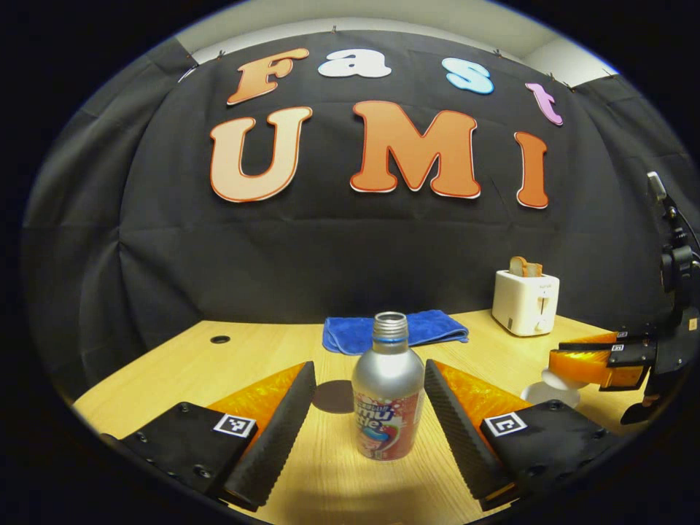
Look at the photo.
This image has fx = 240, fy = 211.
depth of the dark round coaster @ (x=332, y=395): 0.299m.
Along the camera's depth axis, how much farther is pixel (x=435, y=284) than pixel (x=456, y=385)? 0.515m.
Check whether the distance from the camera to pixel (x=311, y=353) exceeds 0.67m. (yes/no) No.
